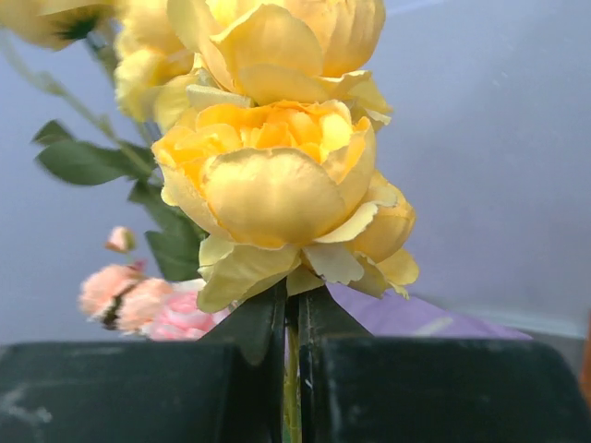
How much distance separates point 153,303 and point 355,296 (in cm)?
58.5

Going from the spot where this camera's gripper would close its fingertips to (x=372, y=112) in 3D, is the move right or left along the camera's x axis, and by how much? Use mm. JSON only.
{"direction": "right", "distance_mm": 21}

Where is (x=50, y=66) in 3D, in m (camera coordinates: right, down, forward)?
(-0.480, -0.303, 0.785)

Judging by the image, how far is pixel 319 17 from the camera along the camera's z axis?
0.289ft

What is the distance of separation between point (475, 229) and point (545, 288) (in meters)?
0.162

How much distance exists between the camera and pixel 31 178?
2.497 feet

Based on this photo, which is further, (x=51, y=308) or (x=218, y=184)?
(x=51, y=308)

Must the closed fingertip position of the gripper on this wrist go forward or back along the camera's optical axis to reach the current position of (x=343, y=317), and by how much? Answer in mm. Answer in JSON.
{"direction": "back", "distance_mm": 56}

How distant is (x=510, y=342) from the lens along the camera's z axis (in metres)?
0.034

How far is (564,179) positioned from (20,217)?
0.924m

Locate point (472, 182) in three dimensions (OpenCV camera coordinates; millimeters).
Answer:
(290, -64, 648)

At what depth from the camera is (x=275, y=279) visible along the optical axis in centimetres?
9.7

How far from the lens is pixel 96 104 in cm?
85.8

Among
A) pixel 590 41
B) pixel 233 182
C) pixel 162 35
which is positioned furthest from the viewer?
pixel 590 41

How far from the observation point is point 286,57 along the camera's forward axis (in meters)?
0.087

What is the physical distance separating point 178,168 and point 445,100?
23.42 inches

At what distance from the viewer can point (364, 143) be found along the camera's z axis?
0.084 meters

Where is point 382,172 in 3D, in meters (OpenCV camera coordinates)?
(0.159, -0.090, 0.727)

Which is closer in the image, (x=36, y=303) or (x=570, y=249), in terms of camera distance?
(x=570, y=249)

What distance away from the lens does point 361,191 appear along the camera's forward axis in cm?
8.8

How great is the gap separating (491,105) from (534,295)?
0.364m

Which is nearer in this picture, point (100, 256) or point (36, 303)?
point (36, 303)

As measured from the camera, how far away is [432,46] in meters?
0.571

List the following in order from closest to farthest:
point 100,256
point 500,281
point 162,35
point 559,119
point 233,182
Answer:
1. point 233,182
2. point 162,35
3. point 559,119
4. point 500,281
5. point 100,256

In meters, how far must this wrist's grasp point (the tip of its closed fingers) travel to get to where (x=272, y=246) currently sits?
0.062

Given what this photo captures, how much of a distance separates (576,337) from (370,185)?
2.591 feet

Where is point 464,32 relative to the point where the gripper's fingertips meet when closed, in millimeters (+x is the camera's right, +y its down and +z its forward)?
(233, -277, 392)
